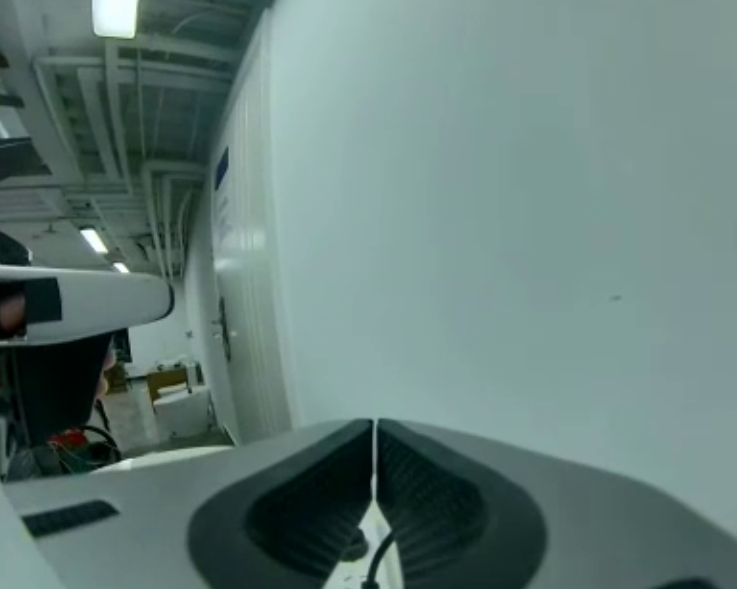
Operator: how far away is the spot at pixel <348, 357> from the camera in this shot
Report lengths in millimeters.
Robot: It's 494 millimeters away.
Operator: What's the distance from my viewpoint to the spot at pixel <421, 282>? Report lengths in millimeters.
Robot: The camera is 345 millimeters from the spot at pixel <421, 282>.
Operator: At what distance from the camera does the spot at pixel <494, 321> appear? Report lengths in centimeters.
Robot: I'd say 27.3 centimeters.
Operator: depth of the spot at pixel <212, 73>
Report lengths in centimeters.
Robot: Its depth is about 113.8 centimeters.
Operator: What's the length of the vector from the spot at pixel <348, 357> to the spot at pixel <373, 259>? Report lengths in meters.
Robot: About 0.183 meters, straight-line.
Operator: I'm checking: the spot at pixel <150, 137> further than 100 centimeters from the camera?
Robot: Yes
